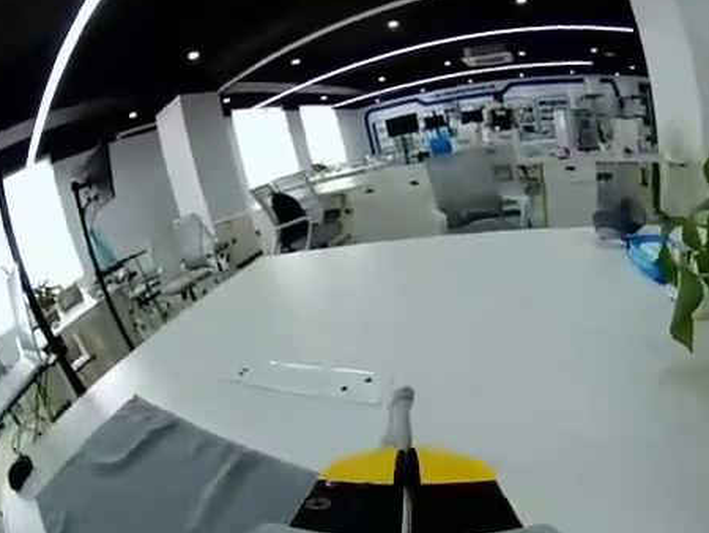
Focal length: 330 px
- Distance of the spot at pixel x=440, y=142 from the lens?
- It's about 3.13 meters away.
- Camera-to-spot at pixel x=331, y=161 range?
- I'd say 6.26 meters.
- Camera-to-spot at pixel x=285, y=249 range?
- 2.48 meters or so.
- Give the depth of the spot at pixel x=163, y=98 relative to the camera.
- It's about 3.79 meters away.
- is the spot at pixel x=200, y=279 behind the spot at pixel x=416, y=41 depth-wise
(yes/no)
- no
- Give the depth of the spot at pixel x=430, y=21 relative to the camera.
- The depth is 3.67 meters.
